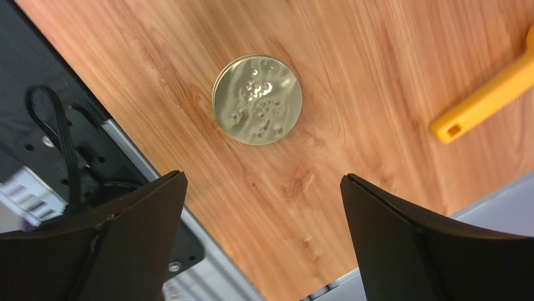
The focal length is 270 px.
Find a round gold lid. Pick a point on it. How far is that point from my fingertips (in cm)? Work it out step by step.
Where the fingertips would meet: pixel (262, 180), depth ~ 14.9 cm
Round gold lid: pixel (257, 100), depth ~ 24.7 cm
Ahead = object depth - fingertip depth = 24.7 - 14.9 = 9.8 cm
Right of the fingertips ~ -0.5 cm
Down from the fingertips ~ -6.2 cm
Distance = sqrt(ahead**2 + right**2 + down**2) = sqrt(9.8**2 + (-0.5)**2 + (-6.2)**2) = 11.6 cm
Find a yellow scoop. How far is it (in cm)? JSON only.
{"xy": [482, 100], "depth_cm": 26.7}
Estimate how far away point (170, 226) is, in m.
0.130
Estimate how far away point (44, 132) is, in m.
0.232
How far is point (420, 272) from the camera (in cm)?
7.5
